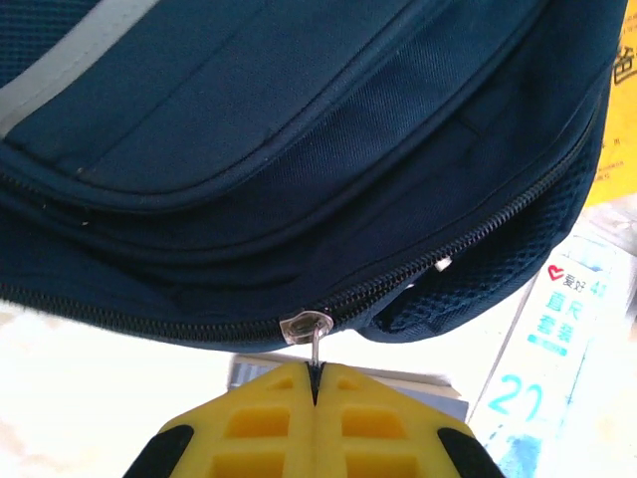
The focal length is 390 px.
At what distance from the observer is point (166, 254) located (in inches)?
5.52

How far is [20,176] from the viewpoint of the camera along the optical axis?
0.13m

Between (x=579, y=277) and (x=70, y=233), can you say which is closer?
(x=70, y=233)

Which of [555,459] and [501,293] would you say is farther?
[555,459]

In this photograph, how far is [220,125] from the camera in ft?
0.42

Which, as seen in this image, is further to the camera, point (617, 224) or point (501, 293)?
point (617, 224)

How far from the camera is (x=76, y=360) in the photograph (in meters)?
0.18

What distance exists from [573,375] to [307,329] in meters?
0.22

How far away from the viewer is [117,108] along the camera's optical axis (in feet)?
0.42

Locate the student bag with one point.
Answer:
(300, 149)

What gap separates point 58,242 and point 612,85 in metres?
0.28

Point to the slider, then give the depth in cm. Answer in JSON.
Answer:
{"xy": [306, 327], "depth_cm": 11.7}

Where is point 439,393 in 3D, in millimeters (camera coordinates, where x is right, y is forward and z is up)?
(72, 219, -85)

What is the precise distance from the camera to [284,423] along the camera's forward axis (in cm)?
7.0

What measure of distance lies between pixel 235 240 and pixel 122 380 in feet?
0.34

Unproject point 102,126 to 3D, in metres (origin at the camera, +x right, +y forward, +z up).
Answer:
(-0.070, 0.130, 0.039)

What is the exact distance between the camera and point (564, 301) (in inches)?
9.42

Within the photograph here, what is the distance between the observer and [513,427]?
244 mm

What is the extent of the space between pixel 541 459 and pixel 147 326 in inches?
10.57
